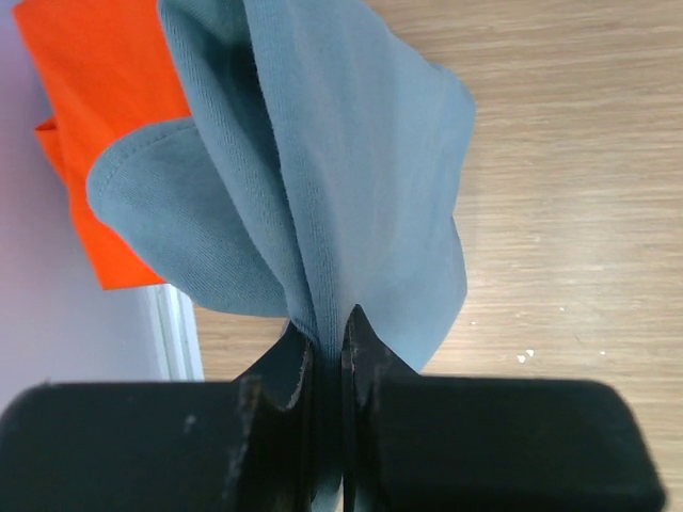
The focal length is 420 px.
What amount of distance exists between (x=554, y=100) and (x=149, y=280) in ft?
1.22

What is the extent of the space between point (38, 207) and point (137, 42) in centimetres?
15.7

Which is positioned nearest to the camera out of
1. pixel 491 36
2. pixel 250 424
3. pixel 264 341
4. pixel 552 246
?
pixel 250 424

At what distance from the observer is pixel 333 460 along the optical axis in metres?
0.10

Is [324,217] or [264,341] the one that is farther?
[264,341]

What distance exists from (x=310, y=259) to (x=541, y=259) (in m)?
0.33

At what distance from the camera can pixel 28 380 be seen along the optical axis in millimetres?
316

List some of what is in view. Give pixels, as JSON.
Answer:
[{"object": "grey-blue cloth t-shirt", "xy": [320, 160]}]

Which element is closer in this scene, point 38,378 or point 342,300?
point 342,300

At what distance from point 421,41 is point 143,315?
0.38 m

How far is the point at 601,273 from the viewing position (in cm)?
37.5

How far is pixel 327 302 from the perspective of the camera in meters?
0.11

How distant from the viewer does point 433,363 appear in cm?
41.7

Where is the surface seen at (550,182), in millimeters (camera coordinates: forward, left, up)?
(361, -180, 65)

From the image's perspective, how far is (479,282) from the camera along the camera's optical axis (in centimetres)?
39.1

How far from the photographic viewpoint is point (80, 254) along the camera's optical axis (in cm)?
37.0

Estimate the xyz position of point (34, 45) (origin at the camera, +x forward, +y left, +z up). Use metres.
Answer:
(0.283, 0.210, 0.145)

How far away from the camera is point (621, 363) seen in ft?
1.29
